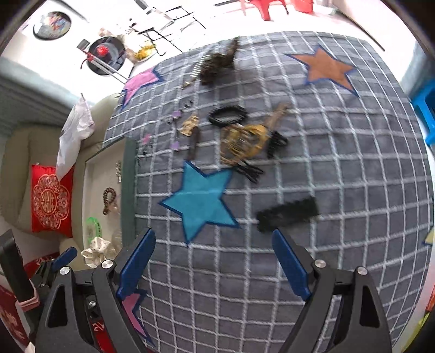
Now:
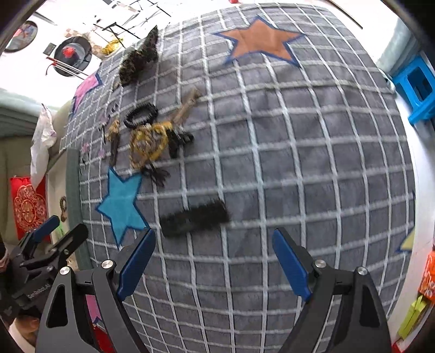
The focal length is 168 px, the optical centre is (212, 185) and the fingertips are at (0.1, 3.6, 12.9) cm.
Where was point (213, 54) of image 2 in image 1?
[291, 73]
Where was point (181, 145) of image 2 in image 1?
[275, 148]
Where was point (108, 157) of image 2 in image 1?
[184, 150]
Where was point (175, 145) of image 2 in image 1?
[268, 147]
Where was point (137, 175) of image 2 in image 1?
[226, 170]
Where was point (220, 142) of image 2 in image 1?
[310, 149]
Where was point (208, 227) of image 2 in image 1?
[301, 220]
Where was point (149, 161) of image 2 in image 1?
[242, 158]
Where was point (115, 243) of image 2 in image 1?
[183, 241]
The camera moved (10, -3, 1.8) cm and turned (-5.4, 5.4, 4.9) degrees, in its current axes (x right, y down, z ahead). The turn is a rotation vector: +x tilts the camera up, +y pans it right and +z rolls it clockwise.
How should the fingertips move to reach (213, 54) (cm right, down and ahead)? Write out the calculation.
Same point in image 1: (291, 73)
Lens distortion: too large to triangulate
Depth: about 19.8 cm
Right of the camera: about 0.1 cm
Down from the camera: about -20.0 cm
From the fingertips = (right, down, depth) - fingertips = (0.1, -20.0, 19.8) - (0.1, 3.6, 12.9) = (0.0, -23.6, 6.9) cm
If I closed now, would that point be between the fingertips? no
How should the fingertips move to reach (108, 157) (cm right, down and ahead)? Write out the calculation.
Same point in image 1: (184, 150)
Lens distortion: too large to triangulate
Depth: about 24.6 cm
Right of the camera: about -18.0 cm
Down from the camera: about -4.9 cm
From the fingertips = (right, down, depth) - fingertips = (-18.0, -4.9, 24.6) - (0.1, 3.6, 12.9) = (-18.1, -8.5, 11.7) cm
If I closed now, would that point be between the fingertips? no
